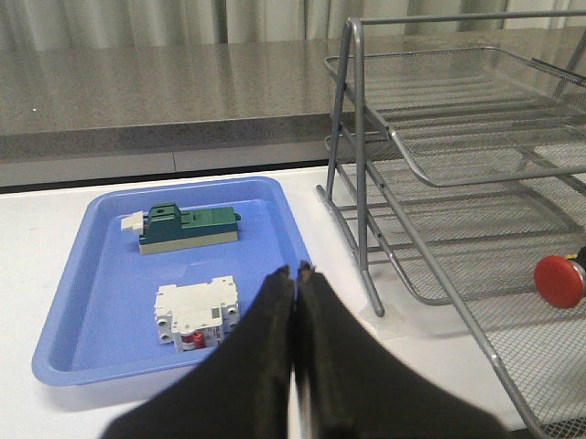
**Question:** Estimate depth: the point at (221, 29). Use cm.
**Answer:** Its depth is about 123.1 centimetres.

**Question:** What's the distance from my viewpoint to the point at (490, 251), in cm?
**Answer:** 52.8 centimetres.

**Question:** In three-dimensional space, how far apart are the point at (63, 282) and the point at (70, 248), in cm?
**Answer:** Roughly 12.0 centimetres in a straight line.

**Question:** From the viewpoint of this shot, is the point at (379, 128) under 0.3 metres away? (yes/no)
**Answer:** No

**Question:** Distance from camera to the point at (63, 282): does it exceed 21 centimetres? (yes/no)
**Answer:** Yes

